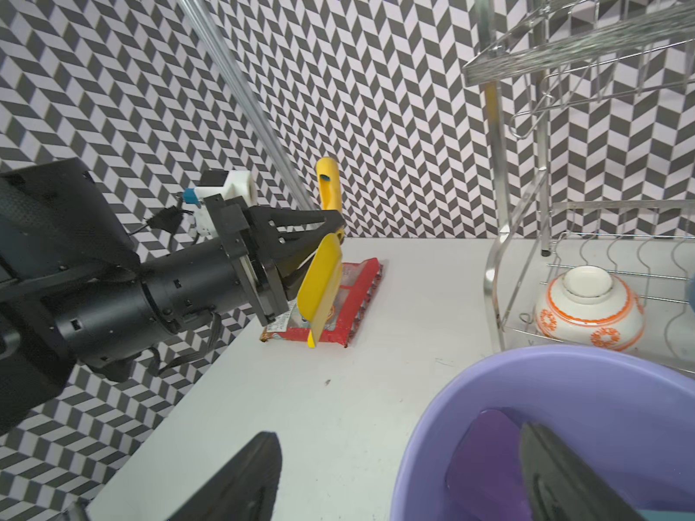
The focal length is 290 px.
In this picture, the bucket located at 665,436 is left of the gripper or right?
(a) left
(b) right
(b)
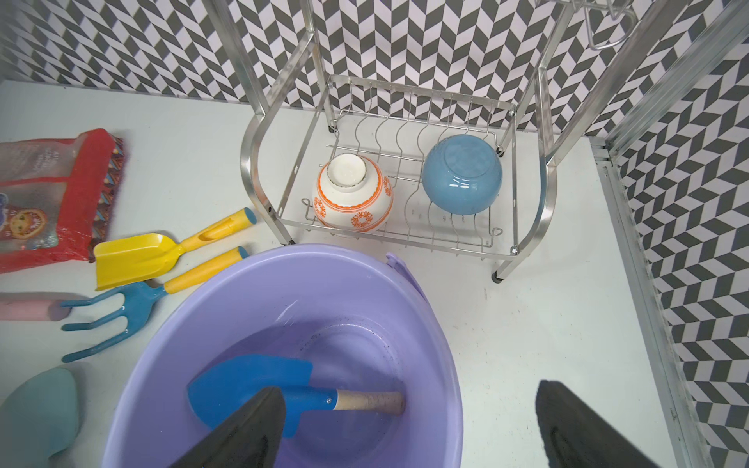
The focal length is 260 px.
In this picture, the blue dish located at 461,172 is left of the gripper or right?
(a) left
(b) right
(b)
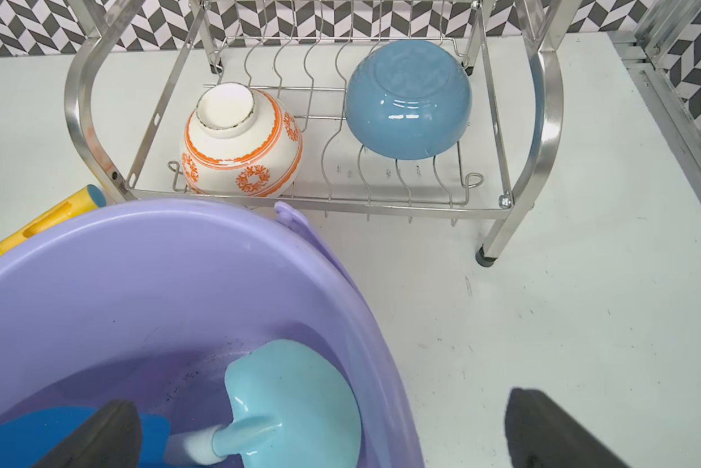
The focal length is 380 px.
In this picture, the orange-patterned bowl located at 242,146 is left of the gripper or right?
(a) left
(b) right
(a)
